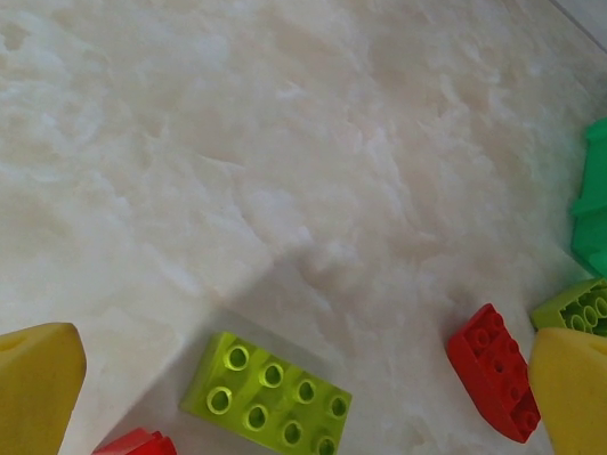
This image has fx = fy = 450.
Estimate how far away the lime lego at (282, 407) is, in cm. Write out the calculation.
Real size ~ 6.5 cm
Endpoints: (198, 367), (340, 436)
Size in pixels = sqrt((340 - 198)**2 + (436 - 367)**2) = 158 px
Distance from the camera = focal length * real size / size in pixels = 450 * 6.5 / 158 = 18.5 cm
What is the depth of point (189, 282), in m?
0.196
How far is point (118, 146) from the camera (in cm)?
20.2
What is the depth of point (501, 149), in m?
0.335
